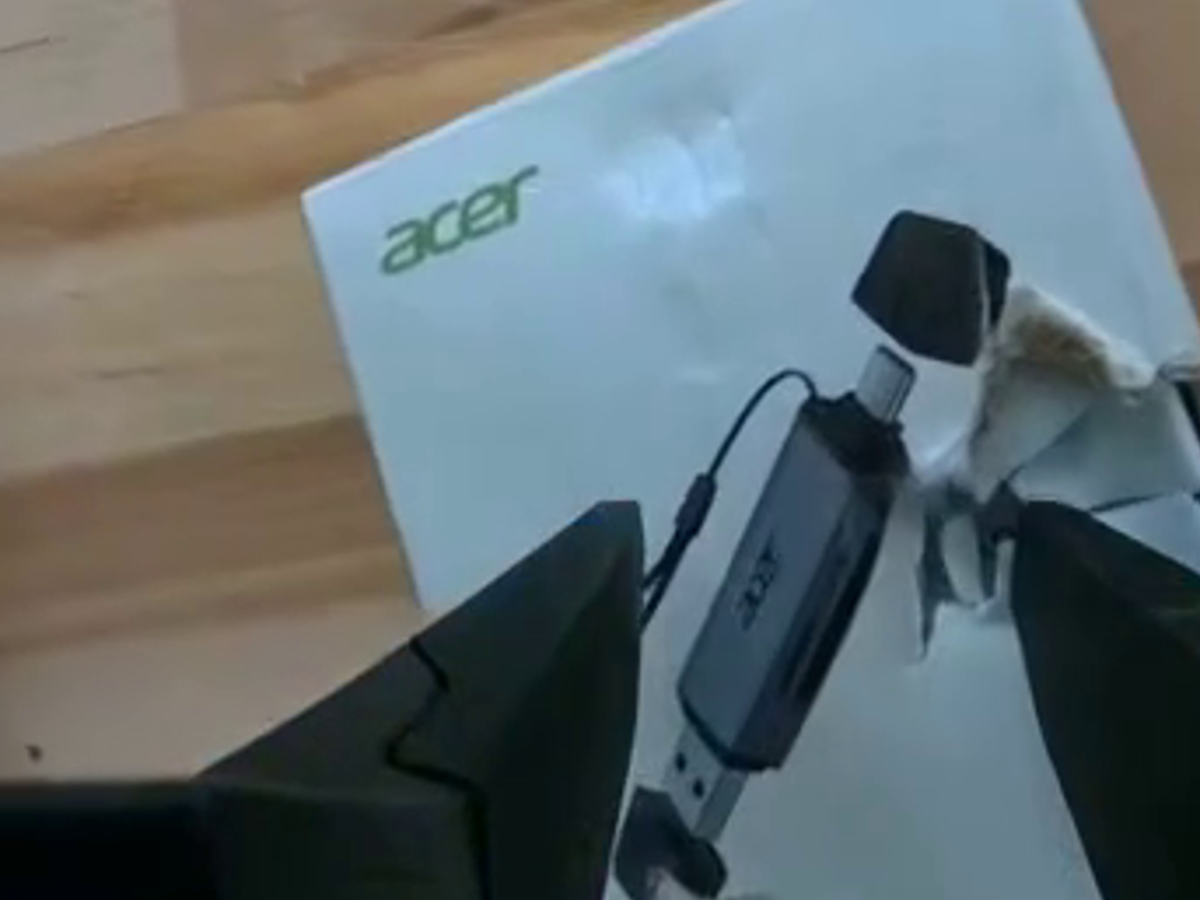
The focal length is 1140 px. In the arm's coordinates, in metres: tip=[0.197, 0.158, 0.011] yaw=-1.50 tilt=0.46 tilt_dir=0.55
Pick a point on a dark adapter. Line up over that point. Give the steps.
Dark adapter: pixel (774, 572)
Going straight down, the gripper lands at: (852, 533)
Gap right in the image ≈ -0.009 m
Gap up in the image ≈ -0.004 m
Image right, in the arm's axes = (cos(yaw), sin(yaw)) = (cos(-1.50), sin(-1.50)) = (0.071, -0.997)
Image up, in the arm's axes = (-sin(yaw), cos(yaw)) = (0.997, 0.071)
Move = gap right * image right + gap up * image up = -0.009 * (0.071, -0.997) + (-0.004) * (0.997, 0.071) = (-0.005, 0.009) m
Goal = tip + move = (0.197, 0.158) + (-0.005, 0.009) = (0.192, 0.167) m
Distance to move = sqrt((-0.005)^2 + 0.009^2) = 0.010 m
Lined up already (within 0.02 m)? 0.010 < 0.02, so yes
